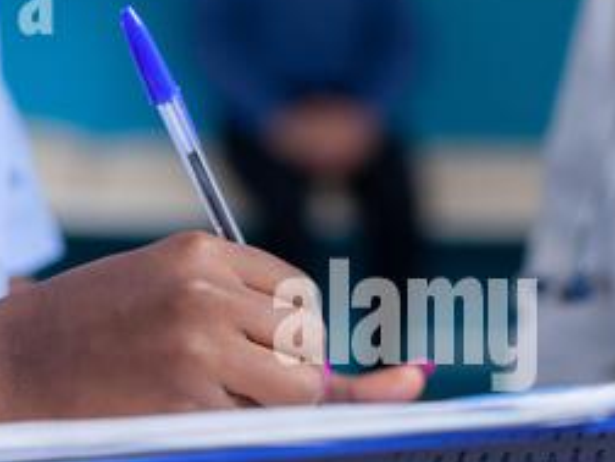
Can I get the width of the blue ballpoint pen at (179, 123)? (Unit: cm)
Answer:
0.8 cm.
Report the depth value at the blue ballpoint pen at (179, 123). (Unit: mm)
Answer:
882 mm.
